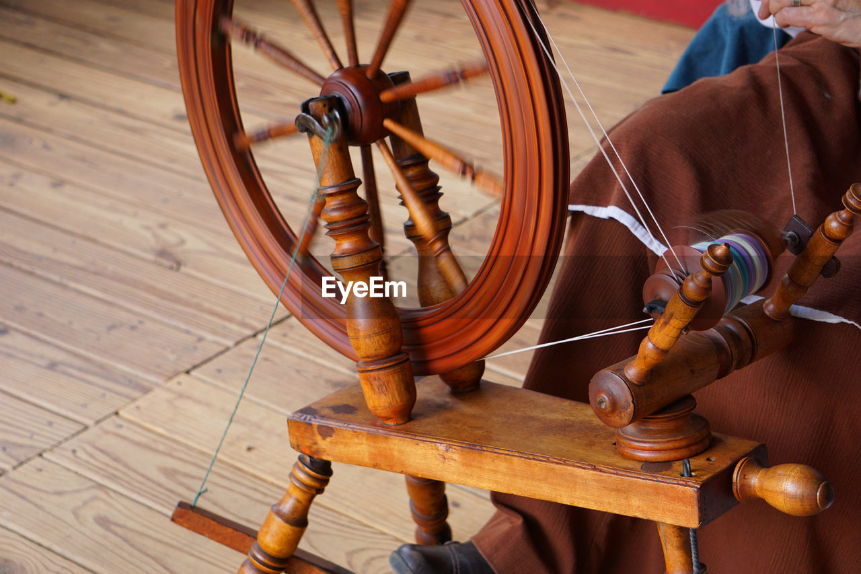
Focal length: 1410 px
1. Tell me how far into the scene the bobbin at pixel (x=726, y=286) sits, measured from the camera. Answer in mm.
1312 millimeters
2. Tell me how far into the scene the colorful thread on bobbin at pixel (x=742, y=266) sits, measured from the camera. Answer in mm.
1343 millimeters
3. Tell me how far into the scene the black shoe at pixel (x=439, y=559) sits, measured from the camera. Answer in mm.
1628 millimeters
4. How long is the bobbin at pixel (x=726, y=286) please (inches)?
5.2 inches
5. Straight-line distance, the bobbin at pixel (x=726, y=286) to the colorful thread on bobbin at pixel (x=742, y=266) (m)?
0.042 meters
